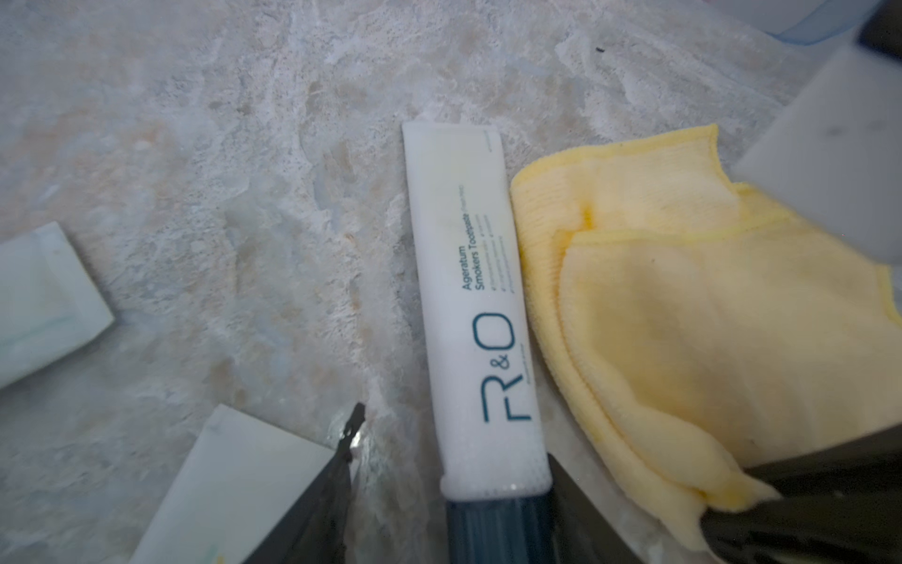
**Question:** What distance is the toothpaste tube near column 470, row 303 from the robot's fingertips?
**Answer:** 1.8 inches.

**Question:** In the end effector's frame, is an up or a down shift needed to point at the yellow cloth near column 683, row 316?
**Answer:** Up.

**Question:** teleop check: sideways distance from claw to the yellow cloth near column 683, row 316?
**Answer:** Right: 3.7 inches.

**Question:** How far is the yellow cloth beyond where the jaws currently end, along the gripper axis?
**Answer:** 1.7 inches.

